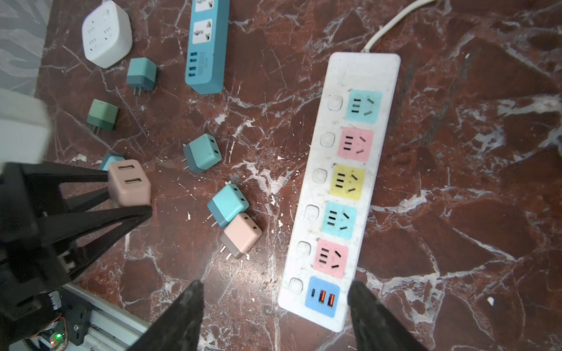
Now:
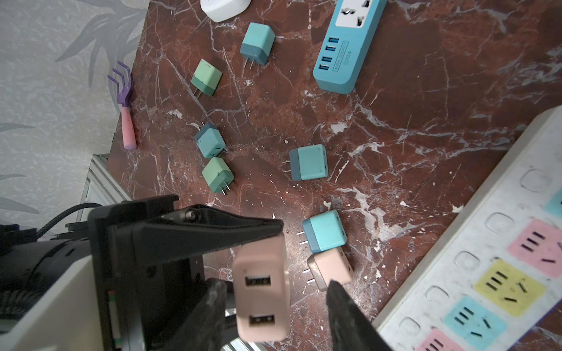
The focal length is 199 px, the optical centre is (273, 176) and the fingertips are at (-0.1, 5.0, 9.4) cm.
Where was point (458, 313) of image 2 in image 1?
[328, 218]
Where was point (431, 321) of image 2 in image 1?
[315, 234]
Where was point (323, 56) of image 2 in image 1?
[190, 66]
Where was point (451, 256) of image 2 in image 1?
[310, 176]
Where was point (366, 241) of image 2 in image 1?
[264, 200]
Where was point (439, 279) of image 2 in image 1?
[309, 198]
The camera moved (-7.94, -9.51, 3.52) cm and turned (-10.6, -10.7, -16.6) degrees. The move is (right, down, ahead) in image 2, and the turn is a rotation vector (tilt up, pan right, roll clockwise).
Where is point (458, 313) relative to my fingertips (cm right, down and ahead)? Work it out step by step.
In image 1: (328, 218)
Lens distortion: small
With the camera's turn undone = (328, 218) rotated by (10.6, 10.7, 16.6) degrees = (358, 202)
Shift in y = 202 − 313 = -111 px
Pixels from centre = 202 − 176 = 26 px
Depth = (focal length × move down − pixels from centre × move ahead) ÷ shift = (199 × (-9.51) − 26 × 3.52) ÷ (-111) = (-1892.49 − 91.52) ÷ (-111) = -1984.01 ÷ (-111) = 17.9 cm
Right of the camera ≈ 16.8 cm
Down from the camera ≈ 11.6 cm
Offset = (right, down, depth) − fingertips = (16.8, 11.6, 17.9) − (-0.1, 5.0, 9.4) = (16.9, 6.6, 8.5) cm
Would the fingertips close on that exact spot? no
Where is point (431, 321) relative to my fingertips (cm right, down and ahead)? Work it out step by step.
In image 1: (315, 234)
Lens distortion: small
With the camera's turn undone = (315, 234) rotated by (10.6, 10.7, 16.6) degrees = (339, 213)
Shift in y = 213 − 321 = -108 px
Pixels from centre = 213 − 176 = 37 px
Depth = (focal length × move down − pixels from centre × move ahead) ÷ shift = (199 × (-9.51) − 37 × 3.52) ÷ (-108) = (-1892.49 − 130.24) ÷ (-108) = -2022.73 ÷ (-108) = 18.7 cm
Right of the camera ≈ 15.0 cm
Down from the camera ≈ 12.8 cm
Offset = (right, down, depth) − fingertips = (15.0, 12.8, 18.7) − (-0.1, 5.0, 9.4) = (15.1, 7.8, 9.3) cm
Would the fingertips close on that exact spot? no
